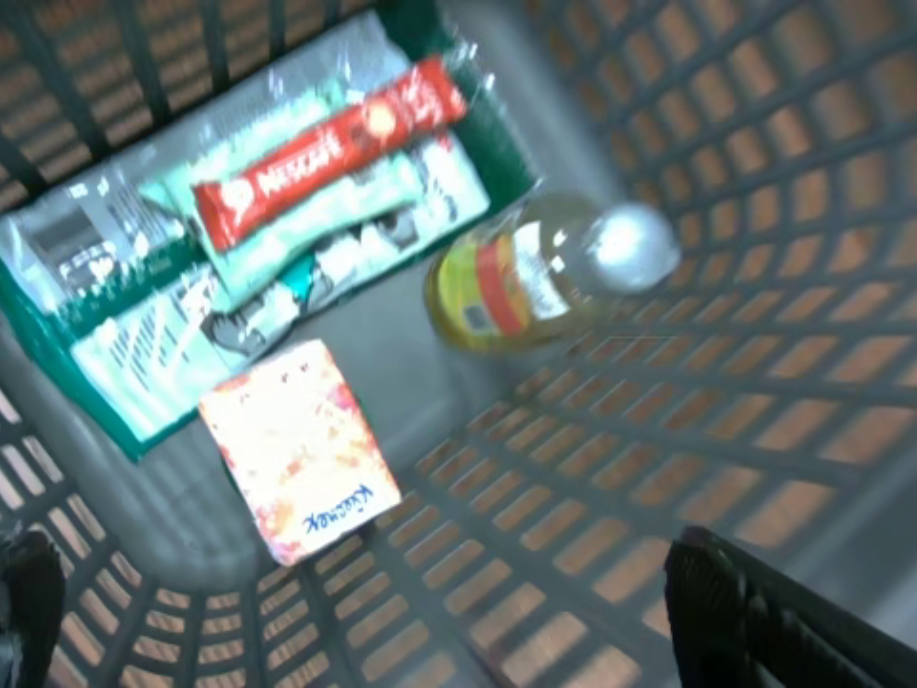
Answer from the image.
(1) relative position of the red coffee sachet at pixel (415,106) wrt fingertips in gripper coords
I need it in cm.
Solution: right 2.5cm / up 4.3cm / forward 26.8cm
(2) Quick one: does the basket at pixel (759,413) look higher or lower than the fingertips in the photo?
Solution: higher
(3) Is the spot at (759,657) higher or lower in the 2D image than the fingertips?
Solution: lower
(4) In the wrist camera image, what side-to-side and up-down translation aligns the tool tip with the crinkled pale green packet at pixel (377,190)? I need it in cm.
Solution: right 0.5cm / up 0.3cm
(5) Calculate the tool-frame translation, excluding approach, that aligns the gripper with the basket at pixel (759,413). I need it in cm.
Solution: right 13.4cm / down 4.1cm
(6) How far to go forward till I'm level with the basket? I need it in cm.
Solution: approximately 10.7cm
